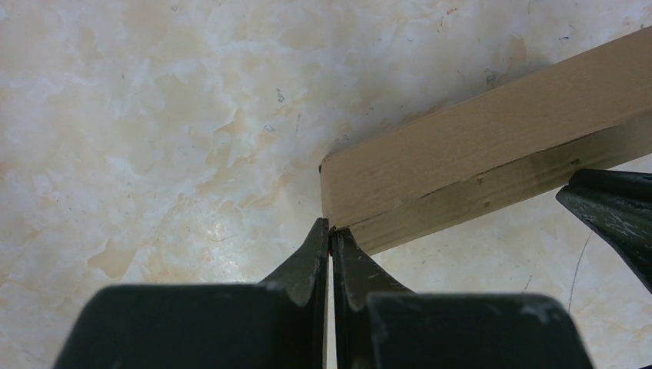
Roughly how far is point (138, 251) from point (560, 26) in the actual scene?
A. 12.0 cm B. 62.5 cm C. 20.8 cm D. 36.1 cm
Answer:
D
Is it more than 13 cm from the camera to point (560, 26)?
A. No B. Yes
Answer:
B
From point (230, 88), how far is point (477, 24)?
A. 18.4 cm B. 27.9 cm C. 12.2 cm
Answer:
A
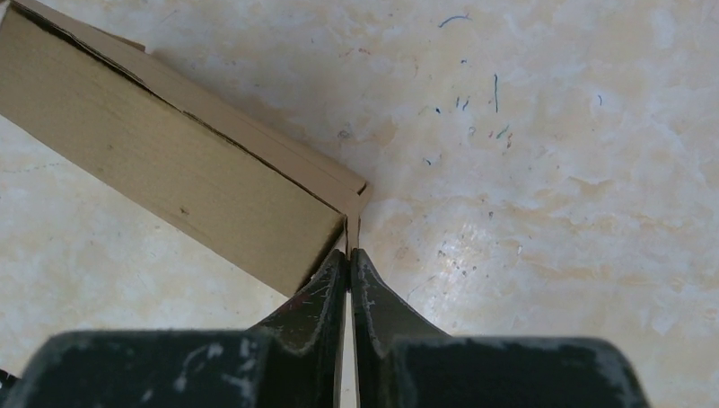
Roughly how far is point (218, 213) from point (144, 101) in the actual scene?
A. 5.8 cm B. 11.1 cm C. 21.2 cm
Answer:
A
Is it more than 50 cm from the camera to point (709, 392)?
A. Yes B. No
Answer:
B
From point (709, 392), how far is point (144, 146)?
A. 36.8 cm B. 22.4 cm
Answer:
A
